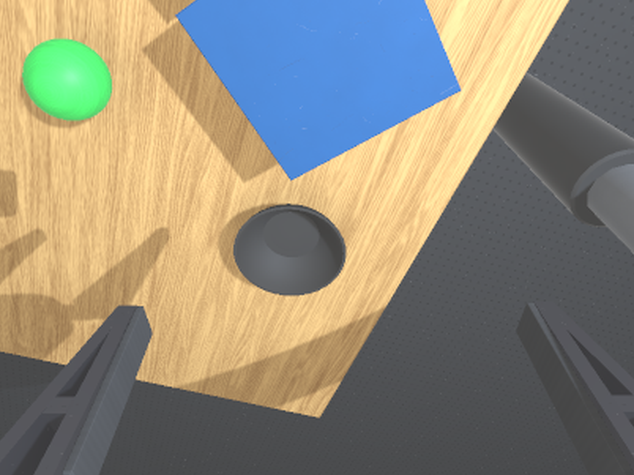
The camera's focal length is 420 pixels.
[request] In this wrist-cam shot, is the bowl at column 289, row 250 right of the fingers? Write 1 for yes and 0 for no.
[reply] 0
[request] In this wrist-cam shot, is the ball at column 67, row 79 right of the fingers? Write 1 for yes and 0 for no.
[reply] 0
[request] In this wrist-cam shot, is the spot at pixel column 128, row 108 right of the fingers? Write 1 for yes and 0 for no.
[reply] 0
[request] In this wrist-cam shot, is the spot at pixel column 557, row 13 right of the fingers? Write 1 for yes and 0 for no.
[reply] 1
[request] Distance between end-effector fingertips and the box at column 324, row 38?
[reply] 22.9 cm
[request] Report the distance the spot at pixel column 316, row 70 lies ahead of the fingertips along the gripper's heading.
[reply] 22.7 cm
